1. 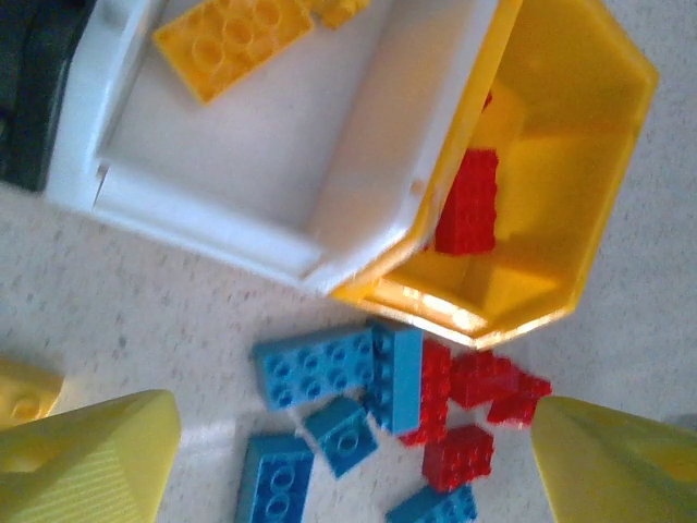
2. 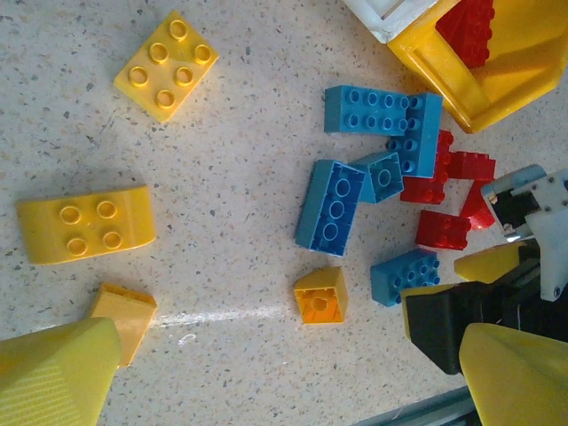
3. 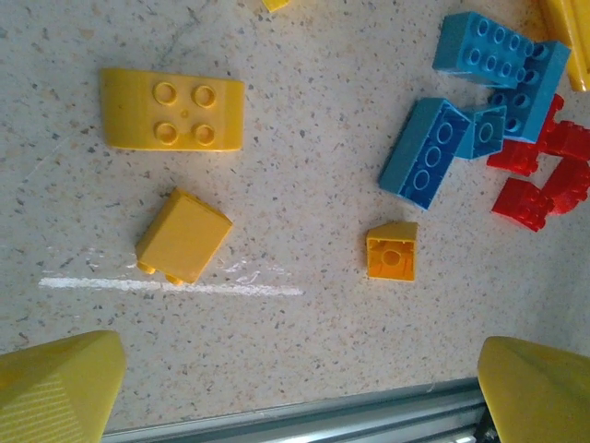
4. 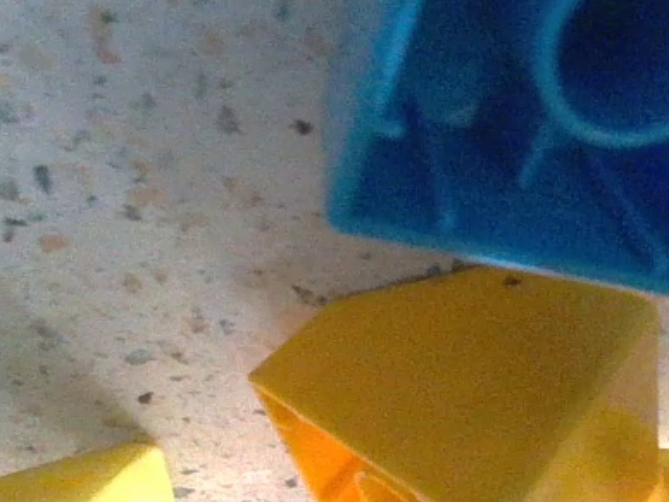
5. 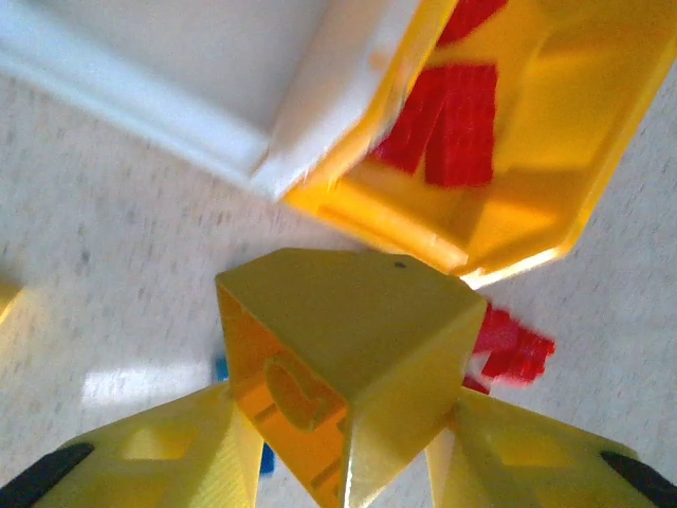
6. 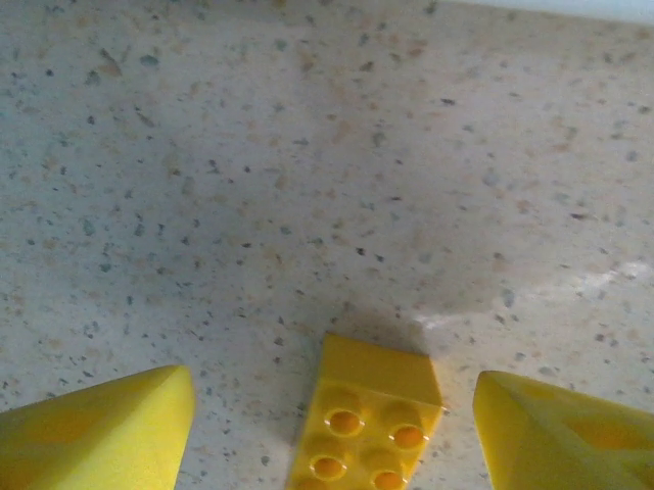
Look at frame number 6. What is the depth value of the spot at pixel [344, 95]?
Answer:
Maybe 8.9 centimeters.
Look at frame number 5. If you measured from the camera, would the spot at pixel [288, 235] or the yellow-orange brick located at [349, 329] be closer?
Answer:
The yellow-orange brick located at [349, 329], I think.
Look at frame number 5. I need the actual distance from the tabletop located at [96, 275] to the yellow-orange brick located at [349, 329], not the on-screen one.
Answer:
Straight line: 16.7 centimeters.
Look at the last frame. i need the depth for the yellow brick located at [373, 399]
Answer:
About 9.7 centimeters from the camera.
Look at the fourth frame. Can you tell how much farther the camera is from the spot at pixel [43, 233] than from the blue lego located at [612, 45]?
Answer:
I'd say 2.5 centimeters.
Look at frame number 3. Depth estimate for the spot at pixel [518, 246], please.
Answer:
Somewhere near 34.5 centimeters.
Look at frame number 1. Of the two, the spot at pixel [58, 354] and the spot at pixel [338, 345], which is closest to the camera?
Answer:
The spot at pixel [58, 354] is closer.
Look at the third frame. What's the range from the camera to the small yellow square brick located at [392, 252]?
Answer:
About 23.9 centimeters from the camera.
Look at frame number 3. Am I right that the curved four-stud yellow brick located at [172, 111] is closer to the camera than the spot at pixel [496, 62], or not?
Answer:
Yes
